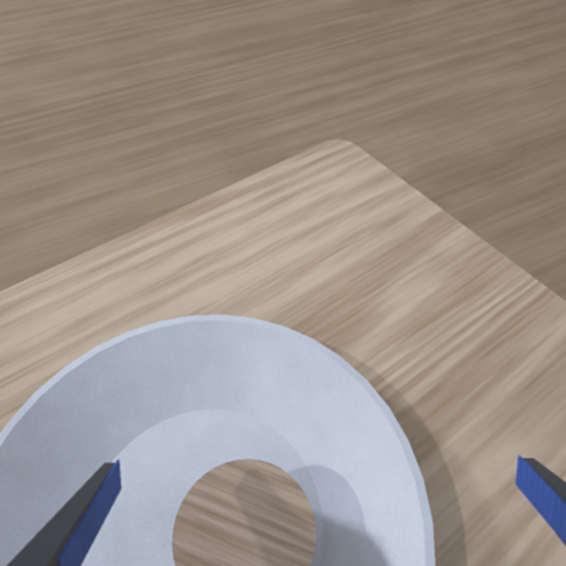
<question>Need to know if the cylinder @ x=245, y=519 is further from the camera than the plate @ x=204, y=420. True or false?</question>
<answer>false</answer>
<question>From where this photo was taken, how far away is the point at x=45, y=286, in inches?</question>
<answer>approx. 9.4 in</answer>
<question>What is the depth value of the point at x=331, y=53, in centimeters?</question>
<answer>approx. 38.9 cm</answer>
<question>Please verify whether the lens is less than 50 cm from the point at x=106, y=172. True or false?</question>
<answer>true</answer>
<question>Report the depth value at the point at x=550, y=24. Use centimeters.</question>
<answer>approx. 42.3 cm</answer>
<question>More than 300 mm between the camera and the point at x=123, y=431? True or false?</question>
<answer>false</answer>
